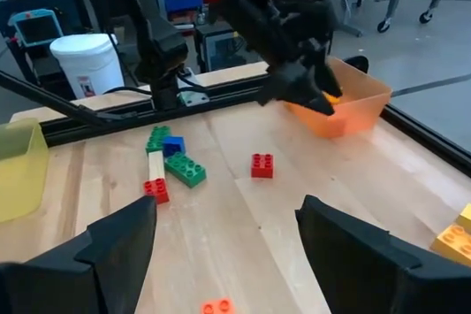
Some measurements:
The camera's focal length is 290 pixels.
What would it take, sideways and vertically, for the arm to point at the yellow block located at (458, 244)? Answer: right: 25.6 centimetres, down: 13.4 centimetres
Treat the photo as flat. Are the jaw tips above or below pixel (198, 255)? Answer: above
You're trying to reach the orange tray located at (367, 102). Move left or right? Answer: right
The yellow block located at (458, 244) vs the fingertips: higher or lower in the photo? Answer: lower
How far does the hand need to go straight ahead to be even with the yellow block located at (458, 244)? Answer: 14.9 centimetres
